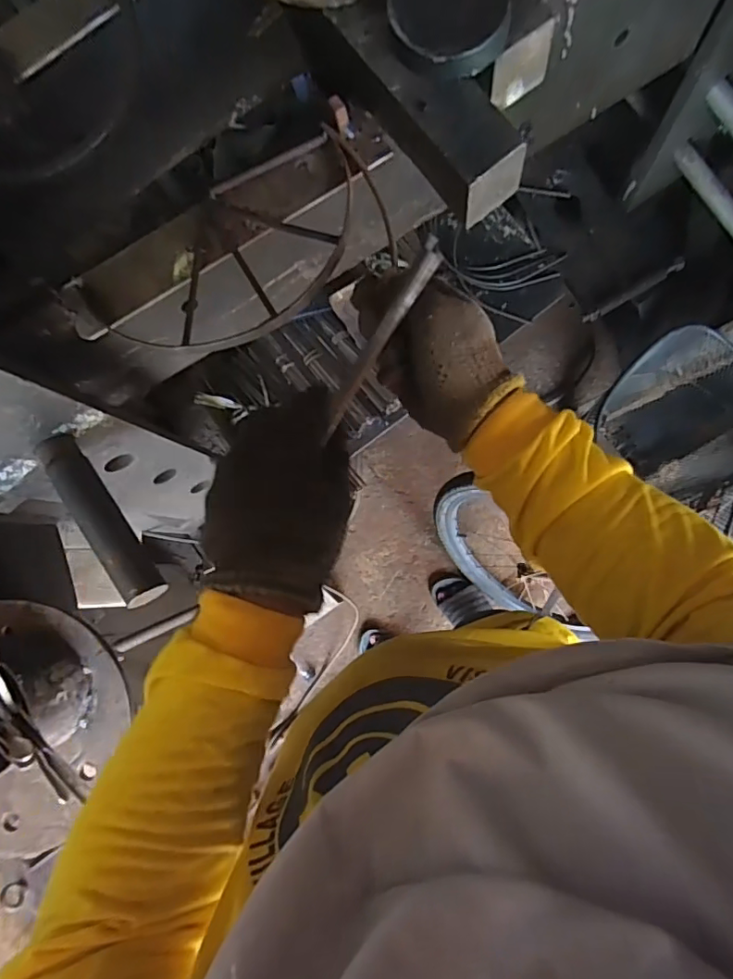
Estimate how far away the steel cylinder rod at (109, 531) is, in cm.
44.8
